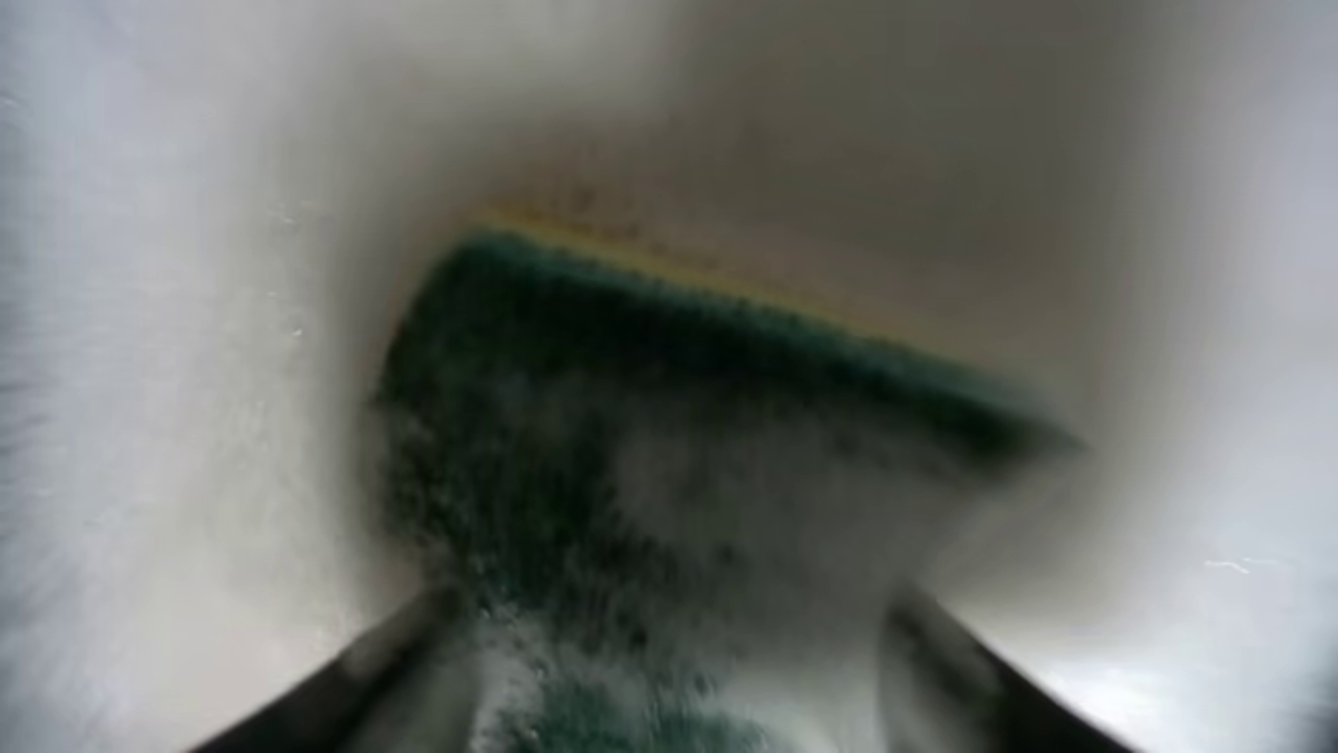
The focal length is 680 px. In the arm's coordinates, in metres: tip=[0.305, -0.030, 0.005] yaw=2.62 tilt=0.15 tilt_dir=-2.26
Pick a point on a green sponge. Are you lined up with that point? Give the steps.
Green sponge: pixel (690, 482)
Going straight down, the gripper lands at: (665, 618)
Error right in the picture ≈ 0.003 m
Error up in the picture ≈ 0.023 m
Picture right, in the arm's axes = (cos(yaw), sin(yaw)) = (cos(2.62), sin(2.62)) = (-0.867, 0.498)
Picture up, in the arm's axes = (-sin(yaw), cos(yaw)) = (-0.498, -0.867)
Move = error right × picture right + error up × picture up = 0.003 × (-0.867, 0.498) + 0.023 × (-0.498, -0.867) = (-0.014, -0.018) m
New position = tip + move = (0.305, -0.030) + (-0.014, -0.018) = (0.291, -0.048) m
Length of the move = √((-0.014)² + (-0.018)²) = 0.023 m
Lined up (within 0.02 m)? 0.023 ≥ 0.02, so no
